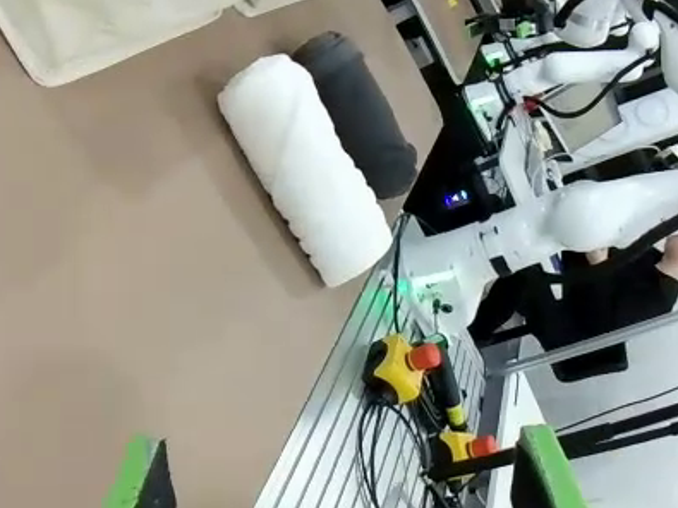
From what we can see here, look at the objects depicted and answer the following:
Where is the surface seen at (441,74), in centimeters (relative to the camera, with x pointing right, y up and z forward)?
(33.5, 58.6, 195.8)

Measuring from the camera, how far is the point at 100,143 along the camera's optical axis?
15.98 inches

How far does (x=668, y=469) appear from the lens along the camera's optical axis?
222.7 cm

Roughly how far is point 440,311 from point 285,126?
68.3cm

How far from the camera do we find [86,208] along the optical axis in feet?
1.241

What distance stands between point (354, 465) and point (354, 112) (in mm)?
453

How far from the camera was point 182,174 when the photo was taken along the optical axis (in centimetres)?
47.3

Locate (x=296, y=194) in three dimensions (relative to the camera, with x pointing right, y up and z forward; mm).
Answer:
(-37, 52, 540)

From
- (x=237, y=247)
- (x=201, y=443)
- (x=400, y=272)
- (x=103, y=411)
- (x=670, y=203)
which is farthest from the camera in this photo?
(x=400, y=272)

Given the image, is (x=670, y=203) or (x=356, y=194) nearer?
(x=356, y=194)

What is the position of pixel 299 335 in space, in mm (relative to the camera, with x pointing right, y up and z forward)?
(-34, -71, 537)

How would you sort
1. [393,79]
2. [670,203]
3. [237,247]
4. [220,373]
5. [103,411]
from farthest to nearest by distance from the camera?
[393,79], [670,203], [237,247], [220,373], [103,411]

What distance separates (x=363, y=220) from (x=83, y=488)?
0.340 meters

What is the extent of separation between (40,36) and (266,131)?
21.6 cm

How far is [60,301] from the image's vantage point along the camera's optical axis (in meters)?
0.339

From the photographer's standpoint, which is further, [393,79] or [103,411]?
[393,79]

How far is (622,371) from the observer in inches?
106.19

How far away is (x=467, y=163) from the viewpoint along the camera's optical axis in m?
2.097

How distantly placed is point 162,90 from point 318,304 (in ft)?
0.786

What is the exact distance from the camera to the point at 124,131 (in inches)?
16.94

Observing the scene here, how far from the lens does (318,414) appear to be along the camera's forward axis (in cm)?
76.3

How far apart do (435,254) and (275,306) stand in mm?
627

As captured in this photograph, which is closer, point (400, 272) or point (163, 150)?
point (163, 150)
